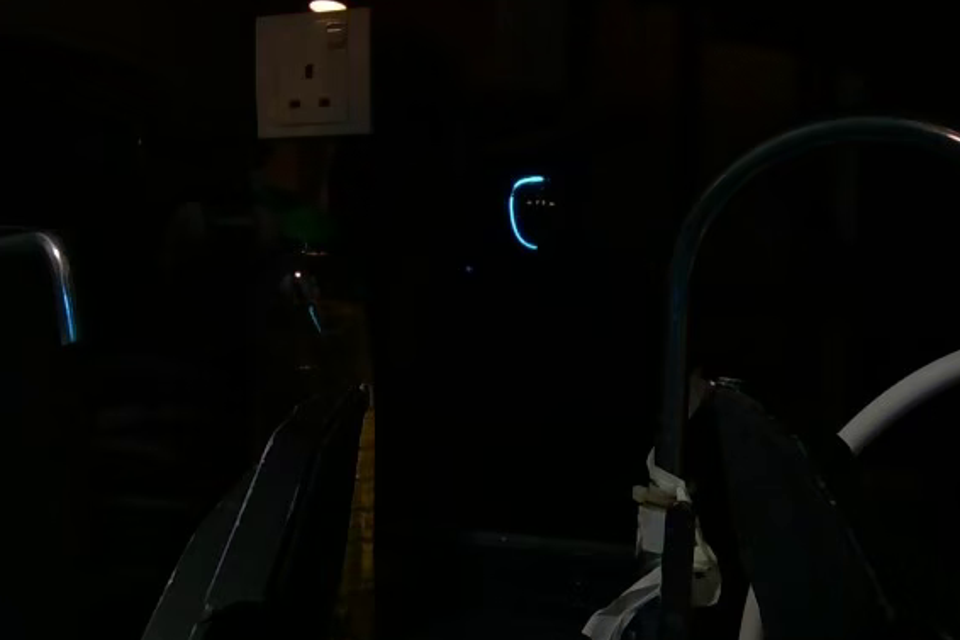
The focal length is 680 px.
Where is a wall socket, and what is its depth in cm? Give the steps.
Location: (311, 55)
Edges: (312, 15), (314, 135)
Span in the image = √((314 - 312)² + (135 - 15)²) = 120 px
True span ≈ 7.8 cm
Distance from the camera = focal length · true span / span in the image = 680 · 7.8 / 120 = 44.2 cm
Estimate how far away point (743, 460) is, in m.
0.097
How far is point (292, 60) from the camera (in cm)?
45.0
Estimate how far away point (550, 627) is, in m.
0.436
